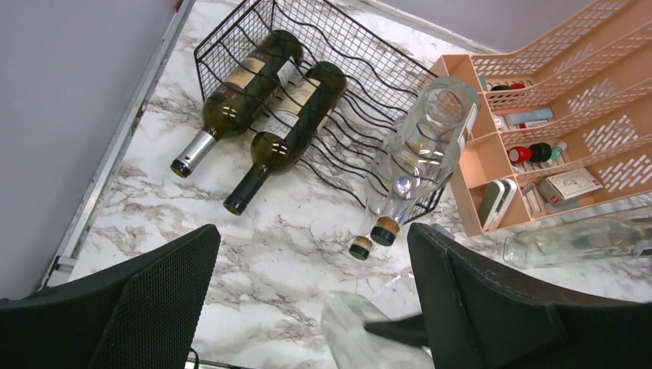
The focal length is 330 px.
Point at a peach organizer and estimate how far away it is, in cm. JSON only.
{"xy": [583, 68], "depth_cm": 61.6}
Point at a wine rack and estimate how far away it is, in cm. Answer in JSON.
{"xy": [381, 71], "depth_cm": 66.5}
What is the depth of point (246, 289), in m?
0.48
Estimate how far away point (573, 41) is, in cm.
64.1
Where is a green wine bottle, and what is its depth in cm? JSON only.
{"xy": [231, 109], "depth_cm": 47.9}
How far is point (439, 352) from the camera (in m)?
0.11
